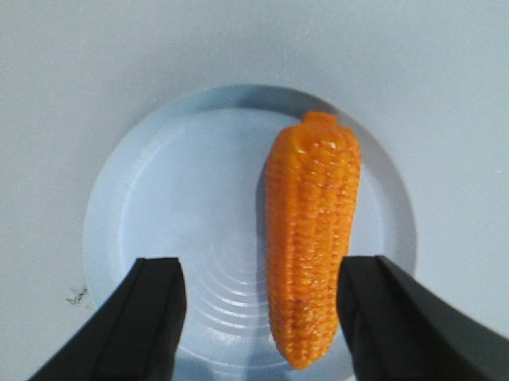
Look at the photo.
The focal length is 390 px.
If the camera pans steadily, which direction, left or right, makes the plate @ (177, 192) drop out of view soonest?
Right
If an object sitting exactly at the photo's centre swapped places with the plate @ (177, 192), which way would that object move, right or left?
Left
